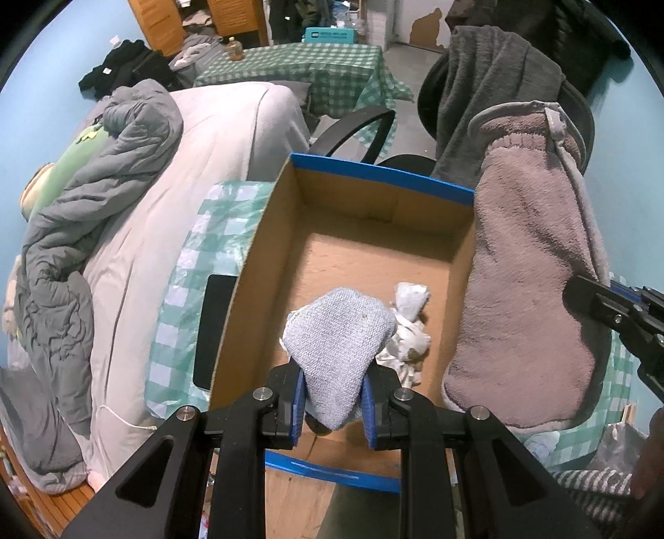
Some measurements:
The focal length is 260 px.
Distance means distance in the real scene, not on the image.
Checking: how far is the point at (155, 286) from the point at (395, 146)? About 132.7 cm
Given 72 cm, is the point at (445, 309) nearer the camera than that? Yes
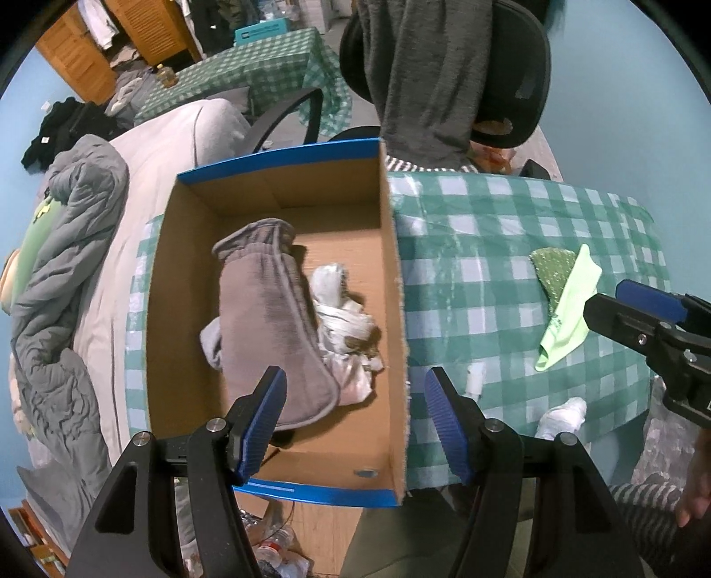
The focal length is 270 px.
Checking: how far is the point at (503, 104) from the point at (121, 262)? About 112.8 cm
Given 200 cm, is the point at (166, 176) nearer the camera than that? Yes
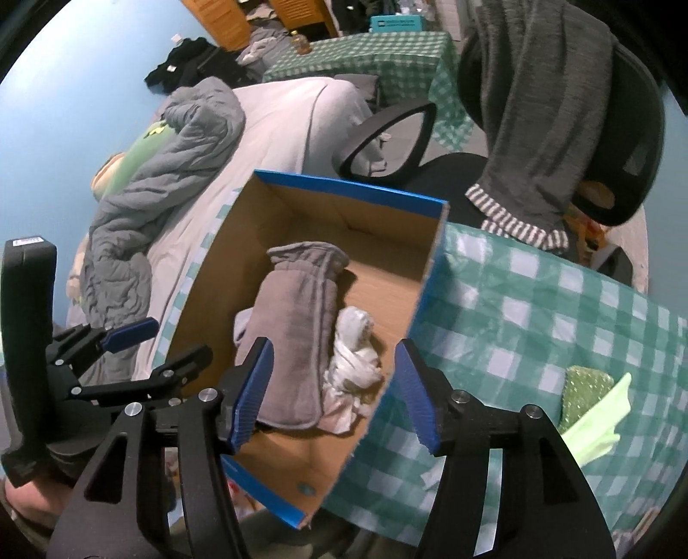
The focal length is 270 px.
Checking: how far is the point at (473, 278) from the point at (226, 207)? About 42.4 cm
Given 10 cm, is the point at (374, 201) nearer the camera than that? No
